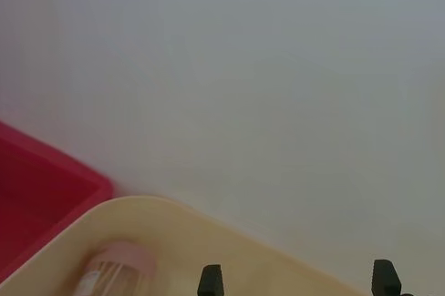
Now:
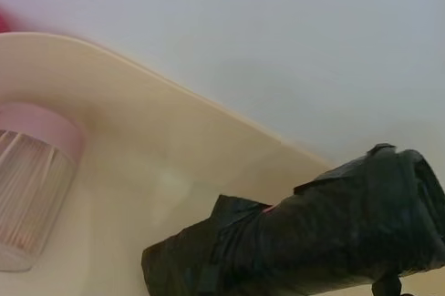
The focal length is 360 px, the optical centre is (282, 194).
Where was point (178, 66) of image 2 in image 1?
[229, 211]
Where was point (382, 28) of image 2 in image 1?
[369, 187]
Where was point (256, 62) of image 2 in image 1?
[285, 208]
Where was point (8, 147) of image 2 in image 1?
[115, 272]
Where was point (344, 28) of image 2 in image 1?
[344, 187]
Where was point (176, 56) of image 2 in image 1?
[228, 205]
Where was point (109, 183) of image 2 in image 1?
out of view
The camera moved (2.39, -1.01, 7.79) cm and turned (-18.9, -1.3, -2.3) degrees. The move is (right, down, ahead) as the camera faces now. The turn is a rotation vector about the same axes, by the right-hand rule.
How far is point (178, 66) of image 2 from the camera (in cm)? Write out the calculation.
Same point in image 1: (229, 211)
Lens distortion: small
With the camera's turn undone = (229, 211) rotated by (18.9, 1.3, 2.3) degrees = (237, 87)
Disparity in x = 237 - 178 = 59 px
Pixels from centre = 237 - 282 = -45 px
Depth = (focal length * move right - pixels from centre * move ahead) / disparity = (360 * 2.39 - (-45) * 7.79) / 59 = (860.4 - (-350.55)) / 59 = 1210.95 / 59 = 20.5 cm
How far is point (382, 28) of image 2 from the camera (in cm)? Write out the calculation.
Same point in image 1: (369, 187)
Lens distortion: small
With the camera's turn undone = (369, 187) rotated by (18.9, 1.3, 2.3) degrees = (386, 67)
Disparity in y = 67 - 28 = 39 px
Pixels from centre = 67 - 194 = -127 px
Depth = (focal length * move down - pixels from centre * move ahead) / disparity = (360 * (-1.01) - (-127) * 7.79) / 39 = (-363.6 - (-989.33)) / 39 = 625.73 / 39 = 16.0 cm
